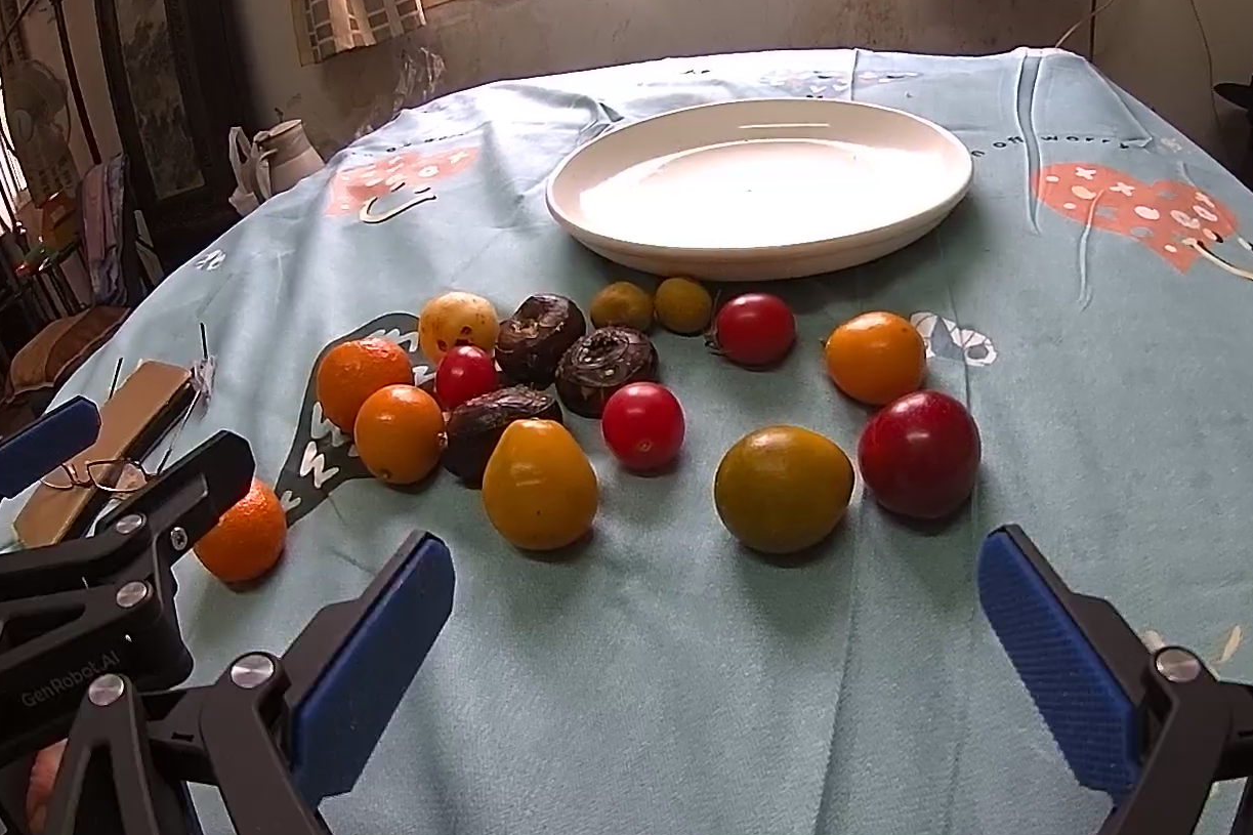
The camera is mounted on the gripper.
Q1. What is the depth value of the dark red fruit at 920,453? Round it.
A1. ~18 cm

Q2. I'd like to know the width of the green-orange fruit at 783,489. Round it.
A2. ~4 cm

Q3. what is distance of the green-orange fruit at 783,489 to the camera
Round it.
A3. ~17 cm

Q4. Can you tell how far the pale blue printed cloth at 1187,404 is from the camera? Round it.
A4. ~19 cm

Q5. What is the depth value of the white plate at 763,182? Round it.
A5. ~40 cm

